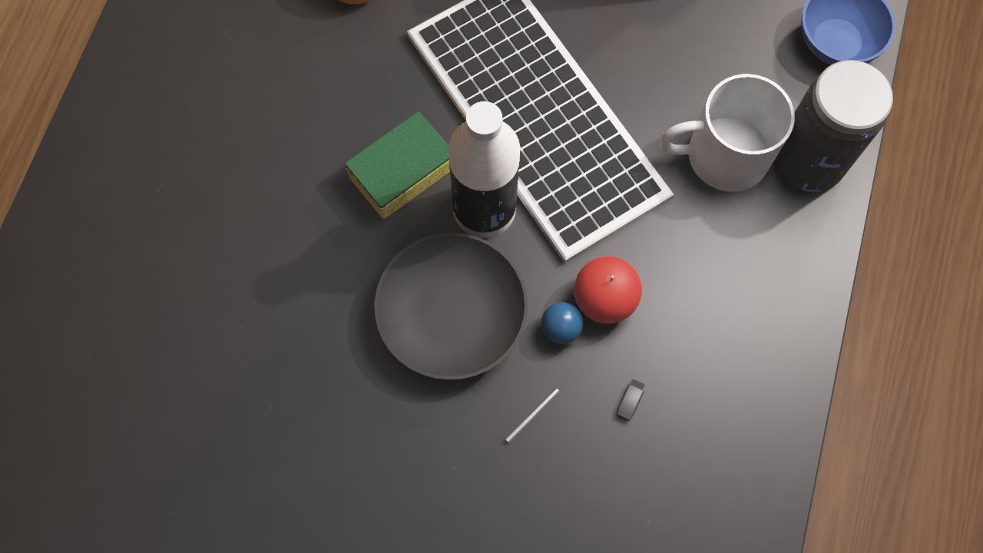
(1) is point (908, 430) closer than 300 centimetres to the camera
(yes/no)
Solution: yes
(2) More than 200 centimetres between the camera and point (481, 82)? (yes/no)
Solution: no
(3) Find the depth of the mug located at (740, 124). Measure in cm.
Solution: 109.9 centimetres
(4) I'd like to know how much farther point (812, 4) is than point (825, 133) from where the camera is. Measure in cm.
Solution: 15.4 centimetres
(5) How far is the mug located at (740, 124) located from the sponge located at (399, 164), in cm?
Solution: 35.3 centimetres
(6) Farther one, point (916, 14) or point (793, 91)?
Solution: point (916, 14)
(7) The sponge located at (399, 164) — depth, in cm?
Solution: 104.9 centimetres
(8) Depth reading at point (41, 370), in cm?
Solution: 101.8 centimetres
